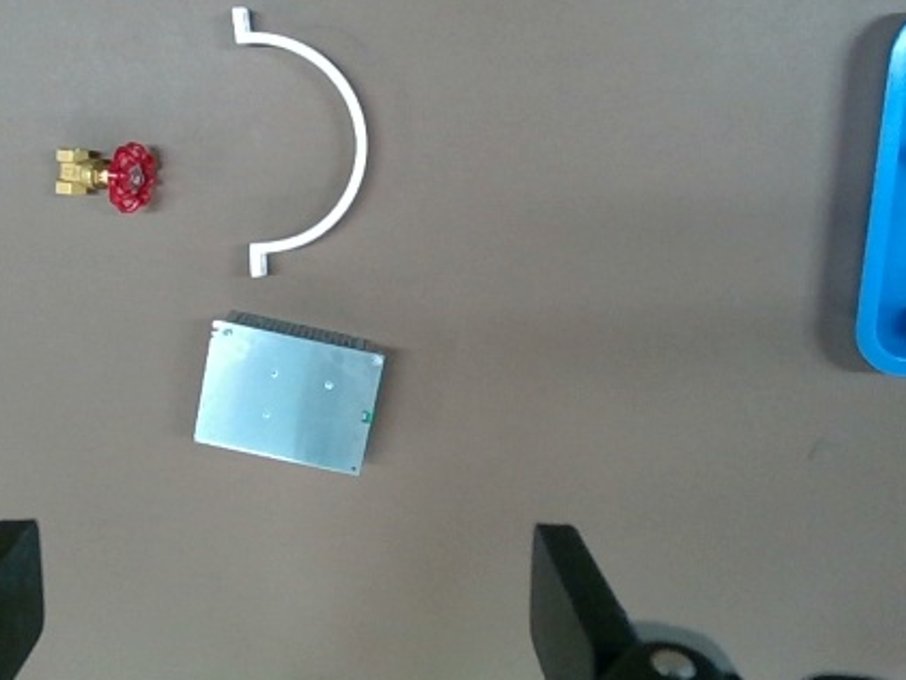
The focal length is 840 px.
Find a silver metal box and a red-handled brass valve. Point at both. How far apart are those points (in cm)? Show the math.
Silver metal box: at (291, 390), depth ≈ 62.6 cm
Red-handled brass valve: at (128, 175), depth ≈ 60.6 cm
Offset across the image ≈ 19.8 cm
Depth offset = 62.6 − 60.6 = 2.0 cm
Total distance = √(offset across the image² + depth offset²) = √(19.8² + 2.0²) = 19.9 cm
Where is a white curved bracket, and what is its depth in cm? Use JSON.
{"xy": [248, 35], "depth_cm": 59.9}
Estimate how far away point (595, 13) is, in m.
0.603
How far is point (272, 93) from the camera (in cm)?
62.7
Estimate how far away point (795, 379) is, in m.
0.637
